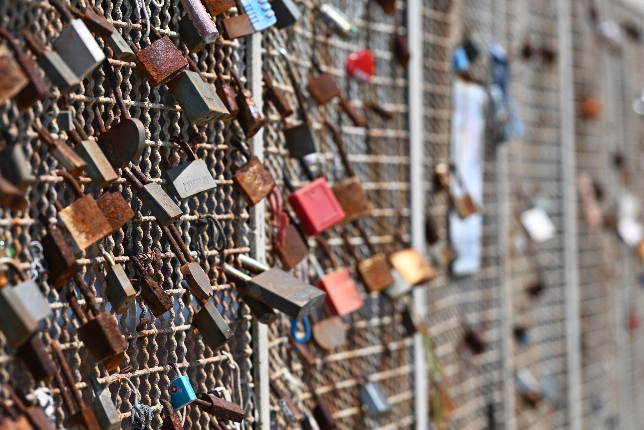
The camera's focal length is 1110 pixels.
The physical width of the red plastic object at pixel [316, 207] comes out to 4.2 cm.
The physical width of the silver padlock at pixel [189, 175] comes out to 3.3 cm.
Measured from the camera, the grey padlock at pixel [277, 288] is 91.1 cm away.
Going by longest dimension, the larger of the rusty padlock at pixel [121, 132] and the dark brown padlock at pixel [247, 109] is the rusty padlock.
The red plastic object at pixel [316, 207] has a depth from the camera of 99.4 cm.
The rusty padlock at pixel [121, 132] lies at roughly 81.6 cm from the camera.
